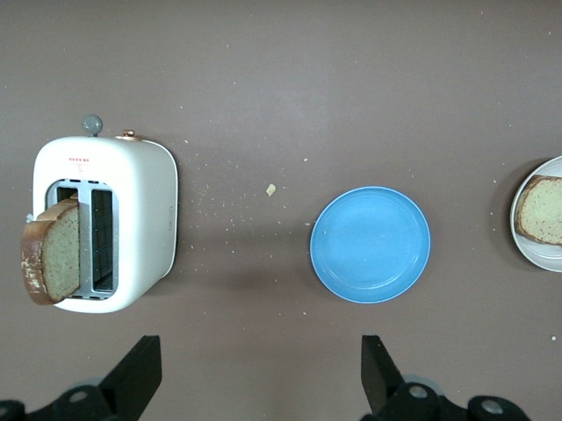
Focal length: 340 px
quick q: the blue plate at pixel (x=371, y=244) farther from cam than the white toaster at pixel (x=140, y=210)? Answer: Yes.
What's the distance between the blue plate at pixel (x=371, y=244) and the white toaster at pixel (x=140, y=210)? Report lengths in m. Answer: 0.363
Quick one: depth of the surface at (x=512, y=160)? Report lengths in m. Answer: 0.560
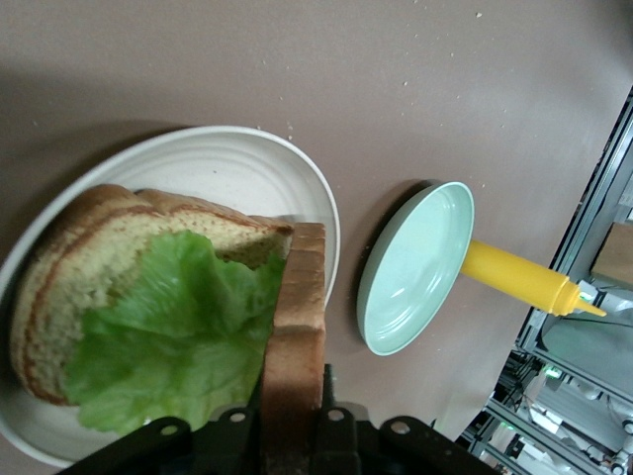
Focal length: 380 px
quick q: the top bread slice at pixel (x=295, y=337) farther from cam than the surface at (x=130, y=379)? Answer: No.
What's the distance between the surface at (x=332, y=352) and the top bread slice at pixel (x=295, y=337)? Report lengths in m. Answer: 0.268
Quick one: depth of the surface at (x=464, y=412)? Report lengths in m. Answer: 1.103
